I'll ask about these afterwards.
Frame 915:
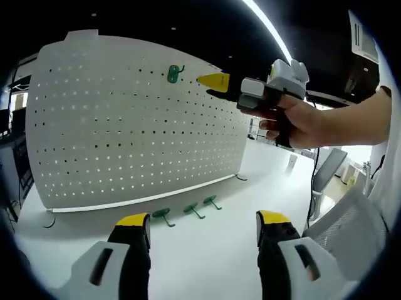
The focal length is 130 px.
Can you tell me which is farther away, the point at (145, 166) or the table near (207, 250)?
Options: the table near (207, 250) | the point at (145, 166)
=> the point at (145, 166)
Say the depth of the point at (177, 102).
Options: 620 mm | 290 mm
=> 290 mm
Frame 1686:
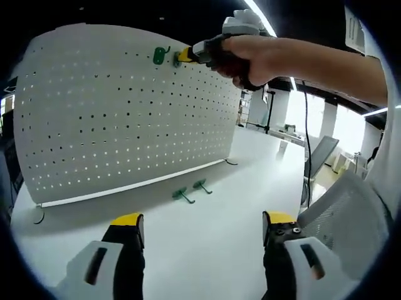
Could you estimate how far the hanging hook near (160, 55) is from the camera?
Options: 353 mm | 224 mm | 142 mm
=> 224 mm
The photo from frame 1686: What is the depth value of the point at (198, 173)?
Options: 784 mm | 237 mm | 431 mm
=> 431 mm
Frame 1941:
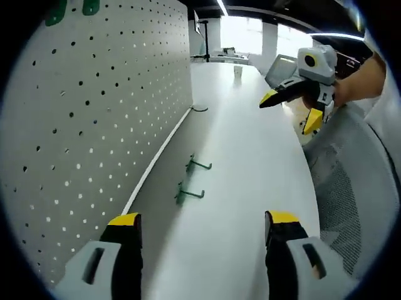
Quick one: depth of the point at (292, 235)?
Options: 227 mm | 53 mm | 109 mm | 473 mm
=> 53 mm
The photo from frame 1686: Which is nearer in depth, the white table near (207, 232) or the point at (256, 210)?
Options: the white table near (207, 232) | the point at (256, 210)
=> the white table near (207, 232)
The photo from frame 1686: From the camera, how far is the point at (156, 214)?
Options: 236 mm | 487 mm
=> 236 mm
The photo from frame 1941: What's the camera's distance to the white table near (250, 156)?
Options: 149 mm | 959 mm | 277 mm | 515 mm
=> 277 mm
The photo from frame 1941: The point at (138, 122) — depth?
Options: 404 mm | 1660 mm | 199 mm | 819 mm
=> 199 mm
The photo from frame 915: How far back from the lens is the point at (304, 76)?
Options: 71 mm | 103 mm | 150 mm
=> 150 mm
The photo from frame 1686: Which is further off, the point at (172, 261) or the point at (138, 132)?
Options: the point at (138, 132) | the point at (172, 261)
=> the point at (138, 132)
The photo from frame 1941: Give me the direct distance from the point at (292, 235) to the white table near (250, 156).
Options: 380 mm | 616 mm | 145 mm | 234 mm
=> 234 mm
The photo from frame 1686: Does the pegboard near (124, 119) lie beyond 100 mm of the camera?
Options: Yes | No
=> Yes
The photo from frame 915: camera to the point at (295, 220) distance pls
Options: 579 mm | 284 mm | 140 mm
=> 284 mm
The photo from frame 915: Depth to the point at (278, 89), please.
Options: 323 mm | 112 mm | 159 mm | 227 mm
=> 159 mm
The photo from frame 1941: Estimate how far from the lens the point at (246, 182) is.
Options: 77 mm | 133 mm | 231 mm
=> 231 mm
